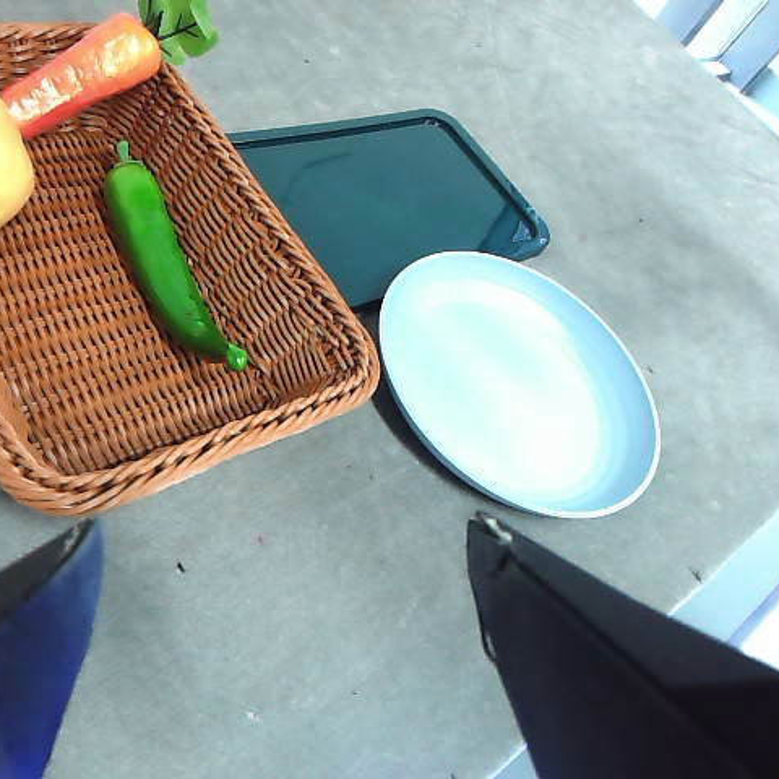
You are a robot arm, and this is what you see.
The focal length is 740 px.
Nudging the carrot sideways with fingers on its right side in the camera's view: away from the gripper or toward the gripper?
A) toward the gripper B) away from the gripper
B
Which thirds line could the carrot reach without crossing the centre of the frame: left or right?
A) right B) left
B
The wicker basket seen at [86, 413] gets reached by a sideways scan starting at the image centre if the scan goes which way, left or right?
A) right B) left
B
If the gripper swept sideways toward the pepper seen at [148, 239], which of its sides, right or left, would the gripper reach first, as seen from the camera?
A) right B) left
A
With the gripper at the image centre, which of its sides is less likely to bump the plate seen at [512, 380], left or right?
A) left B) right
A
